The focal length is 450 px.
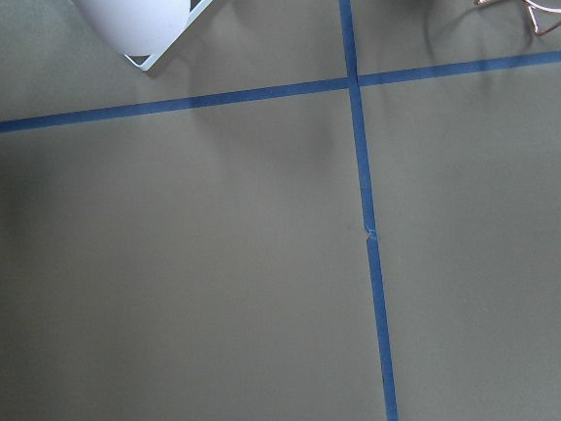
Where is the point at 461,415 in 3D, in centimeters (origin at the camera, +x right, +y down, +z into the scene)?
(16.1, 18.2, 40.8)

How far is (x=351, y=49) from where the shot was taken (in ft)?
1.307

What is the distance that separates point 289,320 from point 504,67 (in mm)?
291

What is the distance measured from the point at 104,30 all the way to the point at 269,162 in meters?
0.171

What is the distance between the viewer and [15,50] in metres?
0.403

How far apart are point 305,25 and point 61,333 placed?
0.352 m

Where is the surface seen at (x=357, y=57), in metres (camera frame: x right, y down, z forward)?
(0.067, -0.134, 0.399)

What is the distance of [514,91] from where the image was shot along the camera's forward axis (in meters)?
0.398

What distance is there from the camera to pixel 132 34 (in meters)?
0.289

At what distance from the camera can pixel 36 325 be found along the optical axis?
411mm

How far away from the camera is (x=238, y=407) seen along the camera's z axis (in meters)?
0.411

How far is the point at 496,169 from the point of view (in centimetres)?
40.0

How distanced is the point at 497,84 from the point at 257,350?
0.315 meters

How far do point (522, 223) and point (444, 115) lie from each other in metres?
0.117

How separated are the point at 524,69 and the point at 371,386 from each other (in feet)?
1.012

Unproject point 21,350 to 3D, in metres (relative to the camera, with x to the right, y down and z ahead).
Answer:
(-0.236, 0.127, 0.412)

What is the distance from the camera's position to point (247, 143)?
403 millimetres

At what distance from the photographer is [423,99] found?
39.9cm
